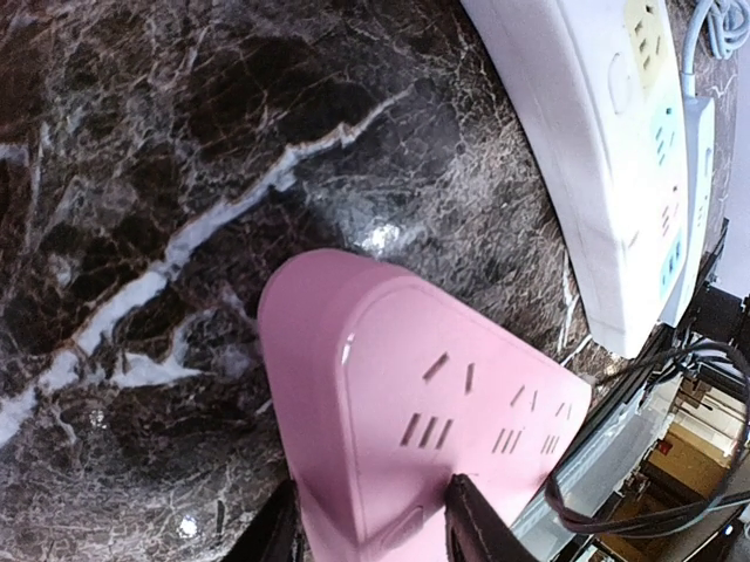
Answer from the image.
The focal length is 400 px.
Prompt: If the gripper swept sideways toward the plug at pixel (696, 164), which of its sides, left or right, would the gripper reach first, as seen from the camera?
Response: left

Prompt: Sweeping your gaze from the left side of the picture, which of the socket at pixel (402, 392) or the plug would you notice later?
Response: the plug

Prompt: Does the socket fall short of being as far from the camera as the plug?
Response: yes

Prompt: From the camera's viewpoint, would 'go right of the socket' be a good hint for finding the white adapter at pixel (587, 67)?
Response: yes

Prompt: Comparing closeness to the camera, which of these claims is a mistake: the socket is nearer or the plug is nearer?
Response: the plug is nearer

